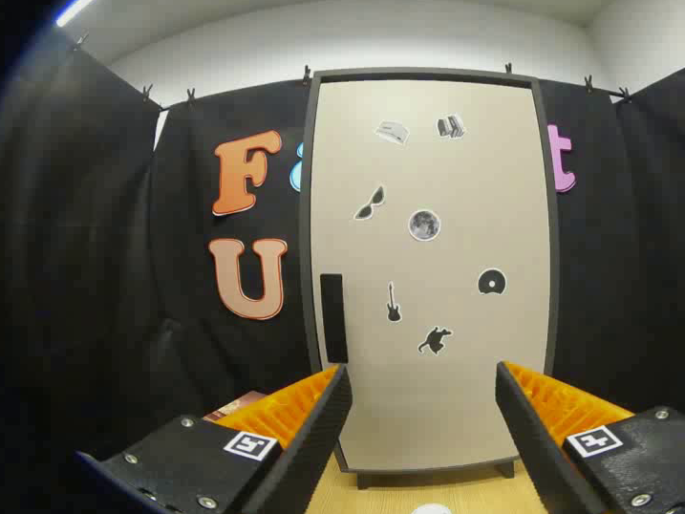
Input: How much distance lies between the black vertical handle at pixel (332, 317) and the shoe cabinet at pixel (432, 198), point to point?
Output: 9.4 inches
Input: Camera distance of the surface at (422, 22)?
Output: 39.5 inches
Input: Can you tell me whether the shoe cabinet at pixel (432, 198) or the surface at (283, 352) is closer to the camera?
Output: the shoe cabinet at pixel (432, 198)
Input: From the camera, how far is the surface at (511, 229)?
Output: 15.3 inches
